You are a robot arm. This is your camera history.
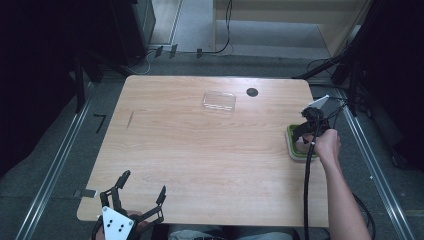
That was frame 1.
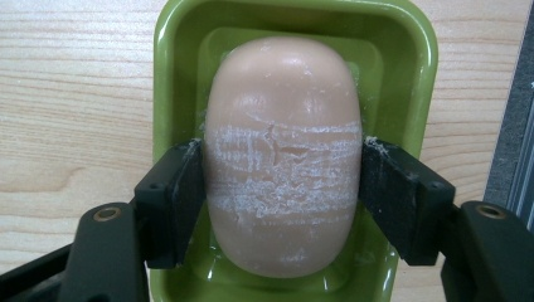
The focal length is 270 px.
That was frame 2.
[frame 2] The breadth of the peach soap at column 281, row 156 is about 1.9 inches.
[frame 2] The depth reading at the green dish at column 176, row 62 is 3.6 inches.
